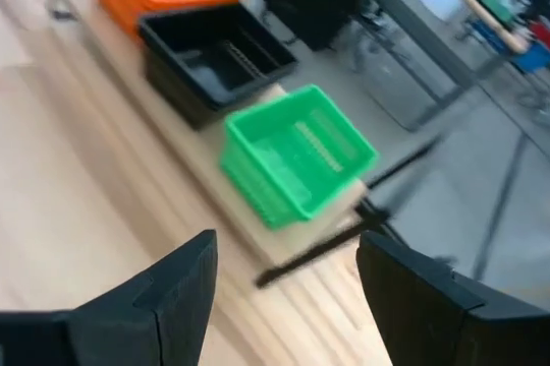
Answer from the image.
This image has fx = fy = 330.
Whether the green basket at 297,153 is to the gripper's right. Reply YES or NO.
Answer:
YES
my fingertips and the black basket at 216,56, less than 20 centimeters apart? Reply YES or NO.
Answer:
NO
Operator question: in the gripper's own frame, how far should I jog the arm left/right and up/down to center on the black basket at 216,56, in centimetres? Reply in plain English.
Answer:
In gripper coordinates, pointing the fingers straight at the black basket at 216,56 calls for a shift of 6.7 centimeters left and 6.1 centimeters up.
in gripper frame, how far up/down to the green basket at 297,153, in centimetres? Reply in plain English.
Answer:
In the end effector's frame, the vertical correction needed to align with the green basket at 297,153 is 5.2 centimeters down.
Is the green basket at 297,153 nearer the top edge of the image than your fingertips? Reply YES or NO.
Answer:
YES.
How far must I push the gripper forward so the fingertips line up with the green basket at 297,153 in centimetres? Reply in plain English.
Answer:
Moving straight along its axis, the tool tip reaches the level of the green basket at 297,153 after 30.5 centimeters.
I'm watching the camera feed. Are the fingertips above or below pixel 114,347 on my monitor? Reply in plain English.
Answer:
In the 2D image, the fingertips are above pixel 114,347.
